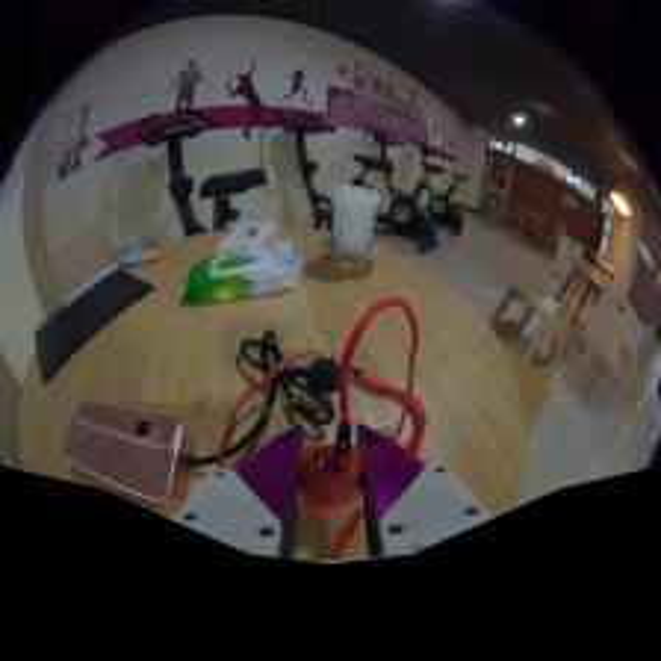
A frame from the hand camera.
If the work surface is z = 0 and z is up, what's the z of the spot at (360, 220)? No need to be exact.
4in
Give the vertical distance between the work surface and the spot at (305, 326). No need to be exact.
0in
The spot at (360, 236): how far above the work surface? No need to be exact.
3in
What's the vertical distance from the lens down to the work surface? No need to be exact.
9in
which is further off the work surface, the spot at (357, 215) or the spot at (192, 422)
the spot at (357, 215)
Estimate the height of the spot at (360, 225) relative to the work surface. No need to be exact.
4in
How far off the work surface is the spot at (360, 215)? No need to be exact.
4in
